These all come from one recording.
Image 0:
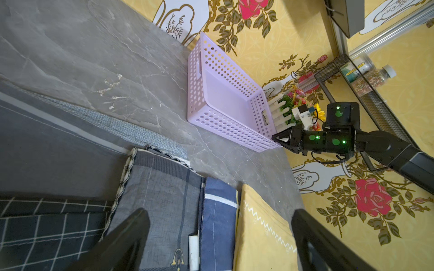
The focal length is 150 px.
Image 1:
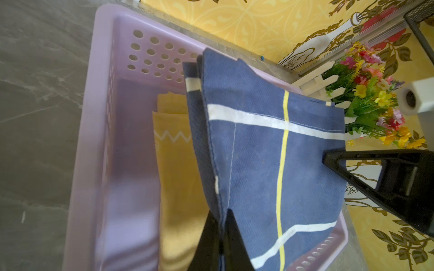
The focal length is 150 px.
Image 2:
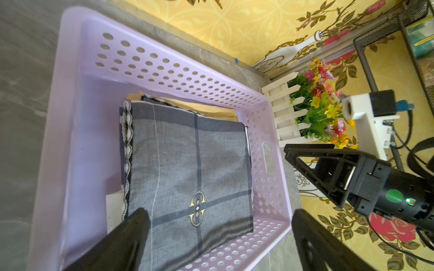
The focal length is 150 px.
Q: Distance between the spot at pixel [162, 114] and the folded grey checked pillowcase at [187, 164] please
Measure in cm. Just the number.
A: 6.9
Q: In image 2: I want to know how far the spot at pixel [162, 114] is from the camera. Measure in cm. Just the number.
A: 19.2
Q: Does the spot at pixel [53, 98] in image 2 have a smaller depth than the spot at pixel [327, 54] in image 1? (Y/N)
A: Y
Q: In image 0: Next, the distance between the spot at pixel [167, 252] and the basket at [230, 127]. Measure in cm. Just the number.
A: 26.5
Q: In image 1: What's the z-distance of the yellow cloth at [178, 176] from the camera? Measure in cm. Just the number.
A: 17.1
